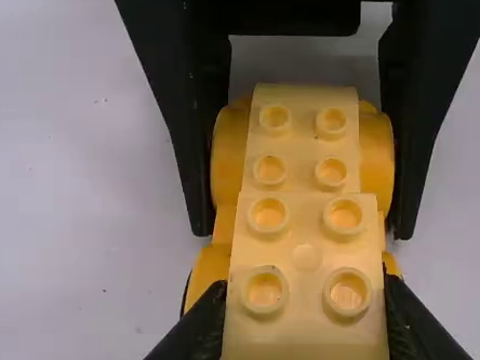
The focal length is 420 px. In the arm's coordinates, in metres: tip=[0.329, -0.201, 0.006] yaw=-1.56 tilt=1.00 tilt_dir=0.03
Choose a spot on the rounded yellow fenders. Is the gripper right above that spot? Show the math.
Rounded yellow fenders: at (378, 160)
Where the gripper would land: (306, 301)
Offset right in the picture ≈ 0.021 m
Offset up in the picture ≈ 0.041 m
Picture right, in the arm's axes = (cos(yaw), sin(yaw)) = (cos(-1.56), sin(-1.56)) = (0.011, -1.000)
Picture up, in the arm's axes = (-sin(yaw), cos(yaw)) = (1.000, 0.011)
Move = offset right × picture right + offset up × picture up = 0.021 × (0.011, -1.000) + 0.041 × (1.000, 0.011) = (0.041, -0.021) m
Target = tip + move = (0.329, -0.201) + (0.041, -0.021) = (0.370, -0.222) m
Length of the move = √(0.041² + (-0.021)²) = 0.046 m
Lined up (within 0.02 m)? 0.046 ≥ 0.02, so no
